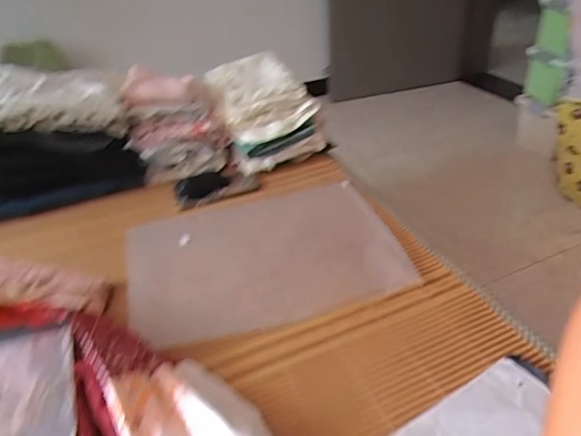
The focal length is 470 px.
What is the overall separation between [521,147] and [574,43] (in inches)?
19.37

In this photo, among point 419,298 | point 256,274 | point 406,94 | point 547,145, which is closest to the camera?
point 419,298

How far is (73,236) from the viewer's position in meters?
0.93

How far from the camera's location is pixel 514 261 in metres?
1.36

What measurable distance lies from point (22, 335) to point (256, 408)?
0.944 feet

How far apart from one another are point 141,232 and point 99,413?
407 millimetres

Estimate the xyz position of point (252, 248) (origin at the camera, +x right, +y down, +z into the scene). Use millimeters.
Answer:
(-65, 53, 824)

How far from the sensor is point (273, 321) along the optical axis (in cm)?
67.4

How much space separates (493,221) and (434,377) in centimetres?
113.7

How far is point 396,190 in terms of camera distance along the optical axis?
1722 mm

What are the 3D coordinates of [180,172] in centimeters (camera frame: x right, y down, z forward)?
(-24.6, -10.3, 106.4)

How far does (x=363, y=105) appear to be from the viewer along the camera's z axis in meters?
2.59

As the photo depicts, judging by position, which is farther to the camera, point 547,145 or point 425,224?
point 547,145

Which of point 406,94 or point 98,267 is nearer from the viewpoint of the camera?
point 98,267

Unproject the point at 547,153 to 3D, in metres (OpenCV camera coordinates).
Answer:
(0.993, -0.247, 1.741)

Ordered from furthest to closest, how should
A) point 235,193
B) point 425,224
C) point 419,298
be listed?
point 425,224
point 235,193
point 419,298

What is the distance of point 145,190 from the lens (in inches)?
39.96

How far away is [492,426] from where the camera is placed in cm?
50.9

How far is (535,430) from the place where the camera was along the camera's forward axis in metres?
0.50

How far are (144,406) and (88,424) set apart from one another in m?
0.06

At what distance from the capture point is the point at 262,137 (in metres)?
1.04

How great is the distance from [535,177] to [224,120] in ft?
4.08

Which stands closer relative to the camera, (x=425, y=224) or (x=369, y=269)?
(x=369, y=269)
